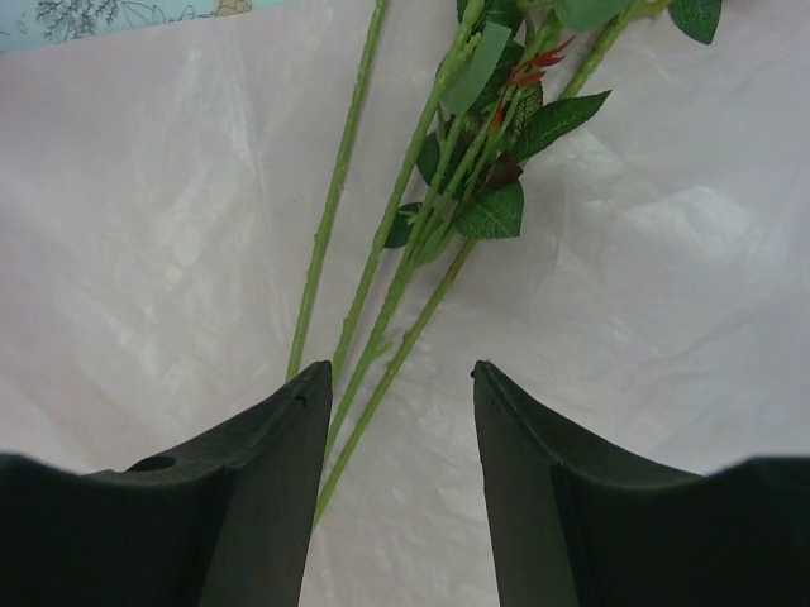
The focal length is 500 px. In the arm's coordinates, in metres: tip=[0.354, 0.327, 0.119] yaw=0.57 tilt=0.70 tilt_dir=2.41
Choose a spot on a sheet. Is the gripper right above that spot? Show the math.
Sheet: at (167, 152)
Where the gripper would land: (447, 310)
Gap right in the image ≈ -0.146 m
Gap up in the image ≈ 0.077 m
Image right, in the arm's axes = (cos(yaw), sin(yaw)) = (cos(0.57), sin(0.57)) = (0.842, 0.540)
Image up, in the arm's axes = (-sin(yaw), cos(yaw)) = (-0.540, 0.842)
Move = gap right × image right + gap up × image up = -0.146 × (0.842, 0.540) + 0.077 × (-0.540, 0.842) = (-0.165, -0.014) m
Goal = tip + move = (0.354, 0.327) + (-0.165, -0.014) = (0.189, 0.313) m
Distance to move = √((-0.165)² + (-0.014)²) = 0.166 m
Lined up (within 0.02 m)? 0.166 ≥ 0.02, so no
